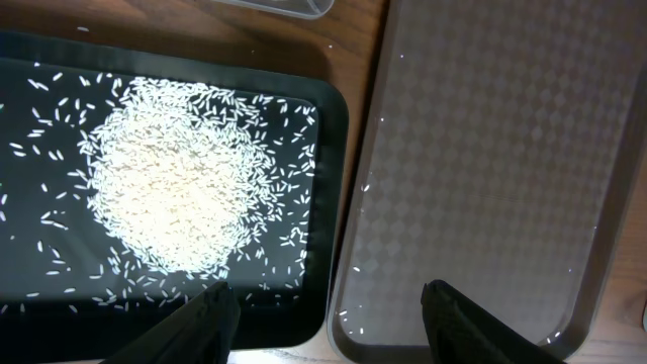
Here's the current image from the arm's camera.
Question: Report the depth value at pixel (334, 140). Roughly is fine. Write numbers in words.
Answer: Two hundred forty-three millimetres.

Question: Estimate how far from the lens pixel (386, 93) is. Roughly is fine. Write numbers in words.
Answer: Two hundred sixty-two millimetres.

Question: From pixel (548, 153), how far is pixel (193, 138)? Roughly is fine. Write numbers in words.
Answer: Three hundred nineteen millimetres.

